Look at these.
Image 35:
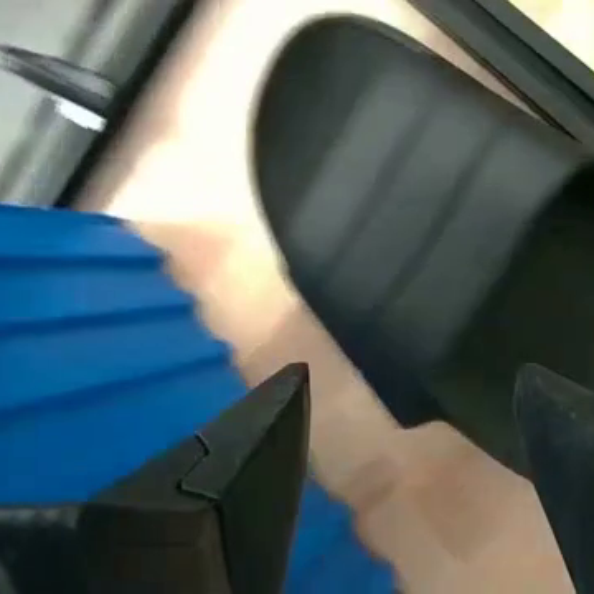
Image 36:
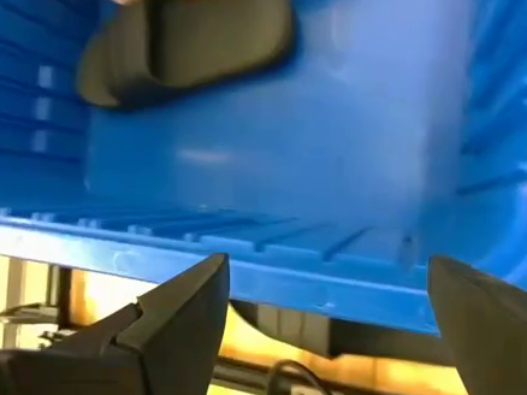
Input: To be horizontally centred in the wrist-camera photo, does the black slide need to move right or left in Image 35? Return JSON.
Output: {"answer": "left"}
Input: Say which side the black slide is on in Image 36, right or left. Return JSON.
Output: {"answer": "left"}
